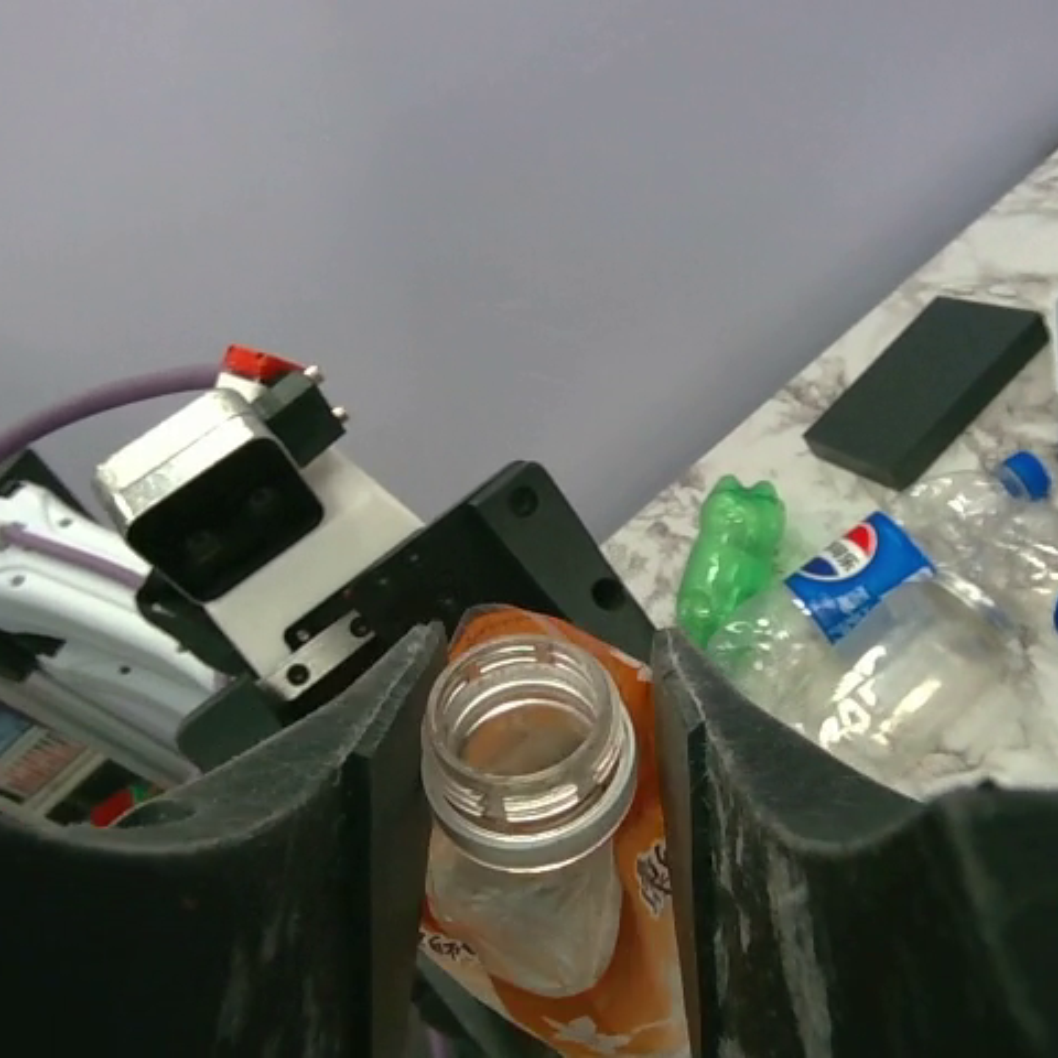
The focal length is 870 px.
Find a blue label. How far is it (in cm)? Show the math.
Pixel: (876, 556)
Opposite edges: (807, 612), (907, 538)
Size in the image = sqrt((907 - 807)**2 + (612 - 538)**2) = 124 px
Physical size ~ 7.4 cm
Distance from the camera = focal length * physical size / size in the image = 870 * 7.4 / 124 = 51.9 cm
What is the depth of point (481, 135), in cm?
64.4
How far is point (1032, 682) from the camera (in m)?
0.463
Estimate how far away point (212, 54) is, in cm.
56.7
